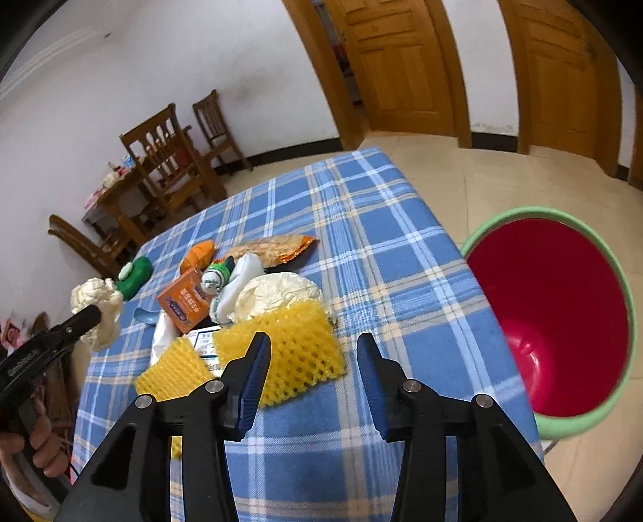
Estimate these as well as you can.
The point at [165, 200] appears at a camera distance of 122.6 cm.
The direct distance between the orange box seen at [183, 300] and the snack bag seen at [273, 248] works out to 9.9 cm.
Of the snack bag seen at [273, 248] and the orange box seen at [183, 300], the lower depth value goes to the orange box.
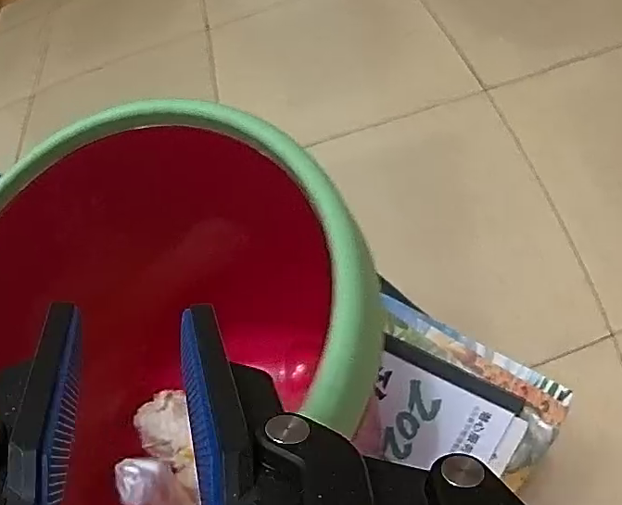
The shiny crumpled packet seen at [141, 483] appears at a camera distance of 37.1 cm.
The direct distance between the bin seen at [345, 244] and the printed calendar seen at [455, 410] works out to 25.2 cm.
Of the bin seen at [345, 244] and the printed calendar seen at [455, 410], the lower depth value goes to the bin.
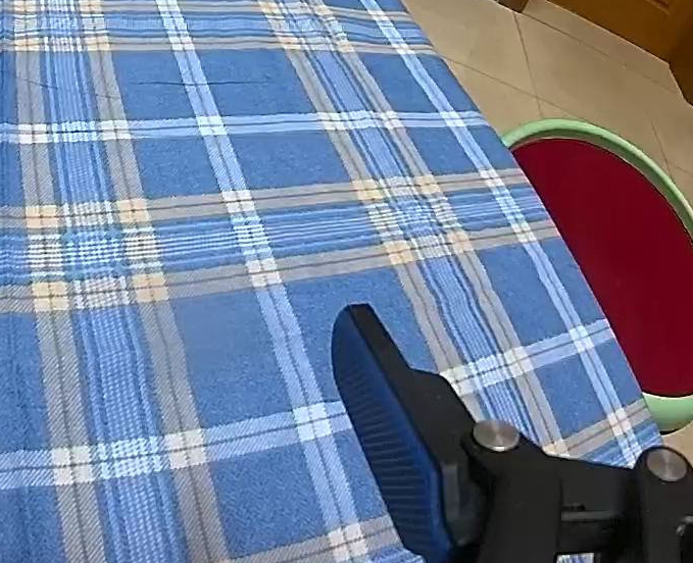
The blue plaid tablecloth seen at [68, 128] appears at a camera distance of 25.6 cm.
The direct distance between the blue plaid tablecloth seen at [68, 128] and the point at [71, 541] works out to 18.0 cm.
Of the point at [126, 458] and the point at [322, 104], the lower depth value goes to the point at [126, 458].
